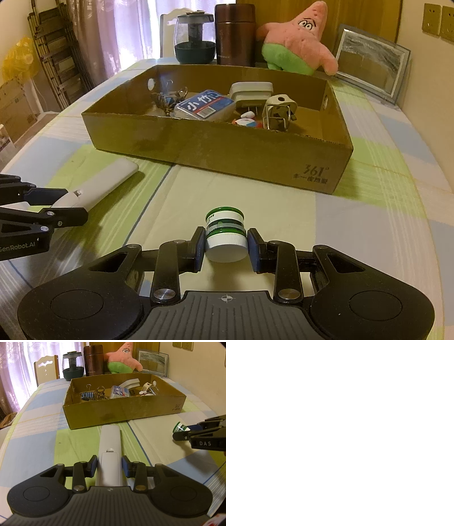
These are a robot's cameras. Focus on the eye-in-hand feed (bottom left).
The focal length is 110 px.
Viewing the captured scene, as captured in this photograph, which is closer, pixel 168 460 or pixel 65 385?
pixel 168 460

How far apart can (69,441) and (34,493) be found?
176mm

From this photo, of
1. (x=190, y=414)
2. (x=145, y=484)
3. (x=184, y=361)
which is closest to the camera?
(x=145, y=484)

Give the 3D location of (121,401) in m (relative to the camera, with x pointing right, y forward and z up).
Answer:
(0.023, 0.216, 0.064)

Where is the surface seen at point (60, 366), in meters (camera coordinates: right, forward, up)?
(-0.626, 1.027, 0.824)

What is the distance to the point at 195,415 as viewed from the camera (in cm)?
28.6

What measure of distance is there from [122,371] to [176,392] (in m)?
0.355

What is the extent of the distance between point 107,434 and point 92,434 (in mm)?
50

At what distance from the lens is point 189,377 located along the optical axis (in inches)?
16.34

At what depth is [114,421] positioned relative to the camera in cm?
25.4

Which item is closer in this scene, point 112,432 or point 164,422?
point 112,432

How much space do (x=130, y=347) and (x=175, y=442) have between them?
1.954 feet

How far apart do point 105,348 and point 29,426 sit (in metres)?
0.599

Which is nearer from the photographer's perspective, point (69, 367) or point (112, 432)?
point (112, 432)

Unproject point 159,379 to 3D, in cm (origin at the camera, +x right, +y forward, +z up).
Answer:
(19.8, 34.9, 20.9)

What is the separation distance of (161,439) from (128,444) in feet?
0.252

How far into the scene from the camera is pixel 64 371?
1.550 ft

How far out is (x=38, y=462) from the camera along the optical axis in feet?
0.567

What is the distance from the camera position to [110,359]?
0.502 m

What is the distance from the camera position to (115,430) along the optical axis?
208 mm

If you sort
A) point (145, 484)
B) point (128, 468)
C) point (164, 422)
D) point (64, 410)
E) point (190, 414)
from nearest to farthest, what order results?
point (145, 484) → point (128, 468) → point (64, 410) → point (164, 422) → point (190, 414)

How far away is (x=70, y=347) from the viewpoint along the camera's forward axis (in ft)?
3.244

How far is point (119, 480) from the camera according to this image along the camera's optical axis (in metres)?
0.126
